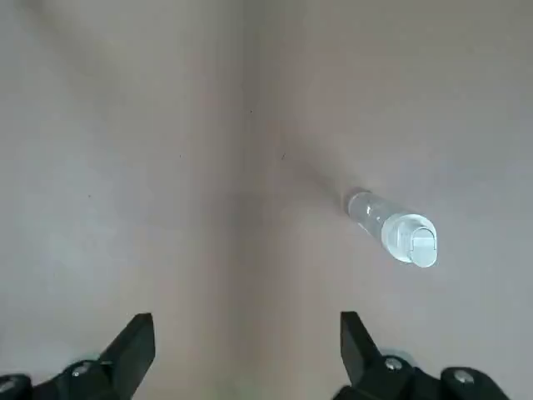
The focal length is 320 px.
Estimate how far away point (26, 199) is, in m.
0.62
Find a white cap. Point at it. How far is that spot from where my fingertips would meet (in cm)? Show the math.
Where the fingertips would meet: pixel (249, 314), depth ≈ 15.6 cm
White cap: pixel (408, 233), depth ≈ 36.7 cm
Forward = object depth - fingertip depth = 36.7 - 15.6 = 21.1 cm
Right of the fingertips ≈ 16.9 cm
Down from the fingertips ≈ -1.8 cm
Distance = sqrt(forward^2 + right^2 + down^2) = sqrt(21.1^2 + 16.9^2 + (-1.8)^2) = 27.1 cm
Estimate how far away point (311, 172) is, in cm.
59.6
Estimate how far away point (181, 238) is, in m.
0.62
